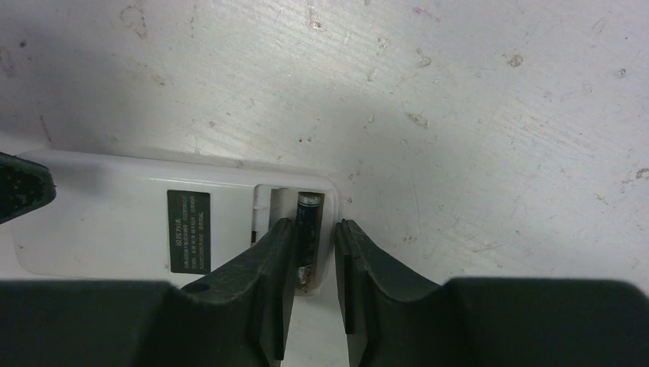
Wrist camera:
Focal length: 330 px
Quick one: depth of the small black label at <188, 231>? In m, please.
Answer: 0.136 m
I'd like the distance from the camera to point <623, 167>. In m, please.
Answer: 0.143 m
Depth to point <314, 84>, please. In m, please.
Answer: 0.137 m
